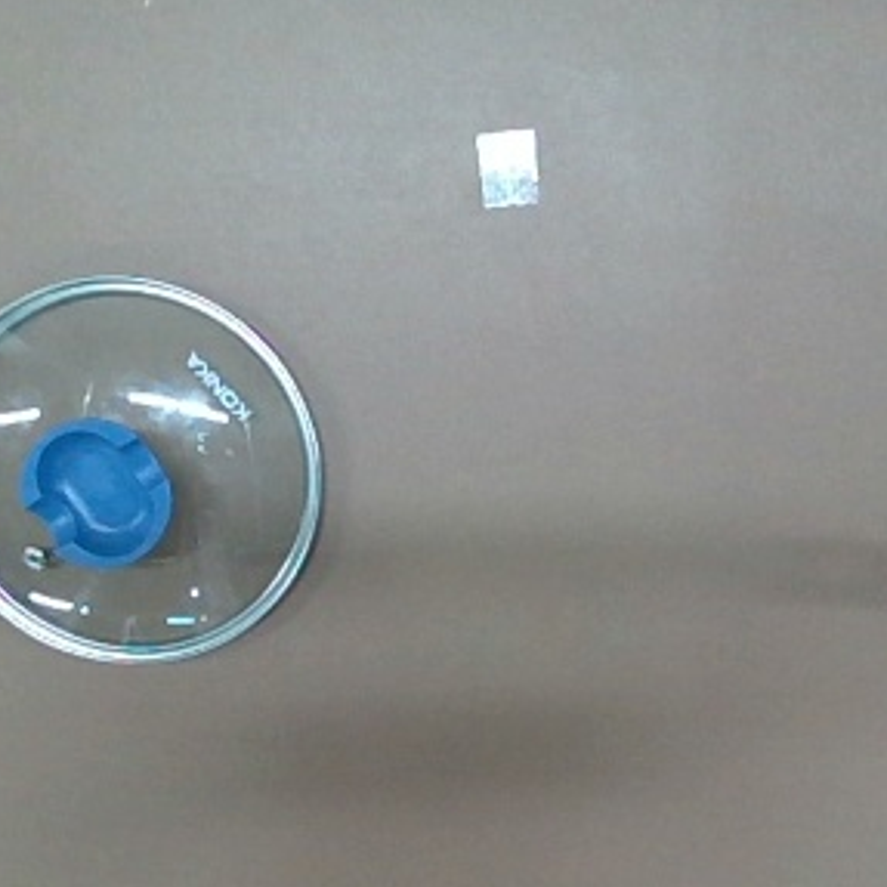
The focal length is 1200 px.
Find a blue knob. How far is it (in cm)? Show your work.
Location: (125, 468)
Edges: (55, 426), (139, 556)
Span in pixels = sqrt((139 - 55)^2 + (556 - 426)^2) = 155 px
Actual span ≈ 6.4 cm
Depth = focal length * actual span / span in pixels = 1200 * 6.4 / 155 = 49.5 cm
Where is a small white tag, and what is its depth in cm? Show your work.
Location: (508, 171)
Edges: (505, 130), (512, 207)
Span in pixels = sqrt((512 - 505)^2 + (207 - 130)^2) = 77 px
Actual span ≈ 3.2 cm
Depth = focal length * actual span / span in pixels = 1200 * 3.2 / 77 = 49.9 cm
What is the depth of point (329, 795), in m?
0.58
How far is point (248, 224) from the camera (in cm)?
52.0
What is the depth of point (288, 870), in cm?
59.4
